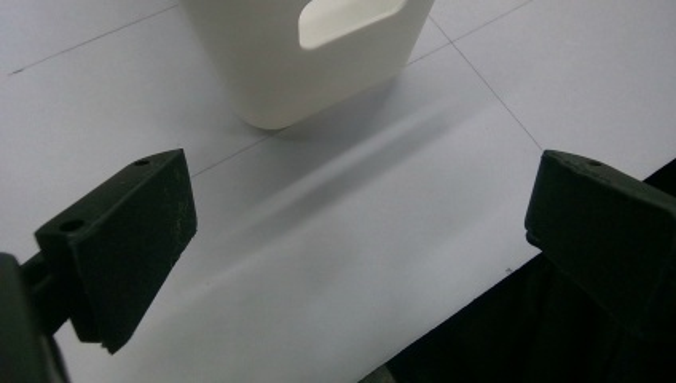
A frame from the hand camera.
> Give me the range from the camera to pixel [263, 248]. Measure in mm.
145mm or so.
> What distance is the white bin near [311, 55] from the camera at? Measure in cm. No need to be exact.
Looks like 11cm.
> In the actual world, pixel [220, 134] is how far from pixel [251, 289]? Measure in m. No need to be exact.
About 0.07m.
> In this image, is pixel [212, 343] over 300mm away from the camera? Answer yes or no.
No.
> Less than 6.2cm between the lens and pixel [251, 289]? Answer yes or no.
No.
